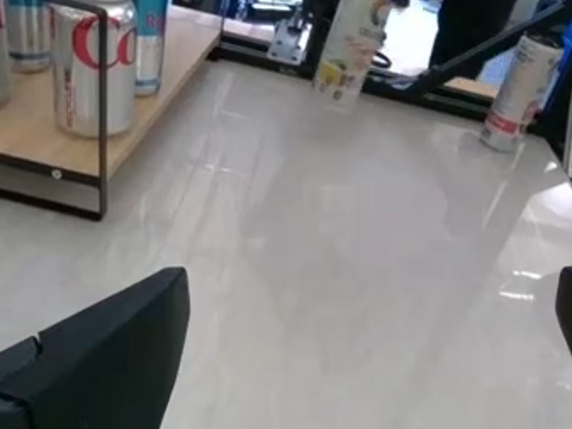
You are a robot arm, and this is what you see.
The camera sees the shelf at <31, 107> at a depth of 50.6 centimetres.
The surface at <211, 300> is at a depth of 43.7 centimetres.
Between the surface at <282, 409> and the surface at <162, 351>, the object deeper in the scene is the surface at <282, 409>.
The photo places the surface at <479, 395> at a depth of 41.6 centimetres.
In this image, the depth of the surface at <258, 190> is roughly 57.5 centimetres.
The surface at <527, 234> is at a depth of 62.7 centimetres.
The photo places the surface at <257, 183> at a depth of 58.4 centimetres.
